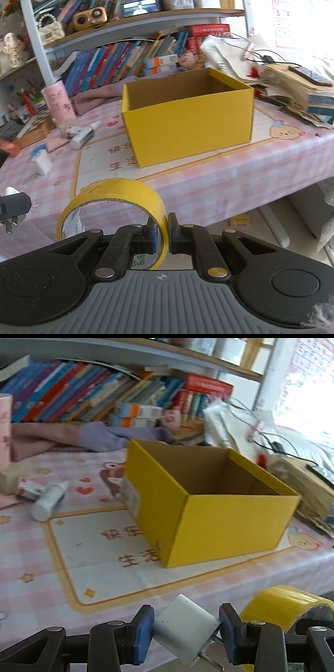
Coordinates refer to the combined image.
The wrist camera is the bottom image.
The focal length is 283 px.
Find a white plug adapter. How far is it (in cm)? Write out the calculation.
Position in the image: (186, 628)
Opposite edges: (178, 659), (210, 613)
Size in pixels = sqrt((210 - 178)**2 + (659 - 613)**2) = 56 px
Real size ~ 2.5 cm
Distance = focal length * real size / size in pixels = 283 * 2.5 / 56 = 12.6 cm
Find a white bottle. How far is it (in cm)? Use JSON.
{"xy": [49, 502], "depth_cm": 39.5}
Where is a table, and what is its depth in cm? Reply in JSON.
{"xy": [10, 584], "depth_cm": 28.5}
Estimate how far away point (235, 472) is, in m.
0.577
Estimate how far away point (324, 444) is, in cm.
184.2
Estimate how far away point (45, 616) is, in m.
0.270
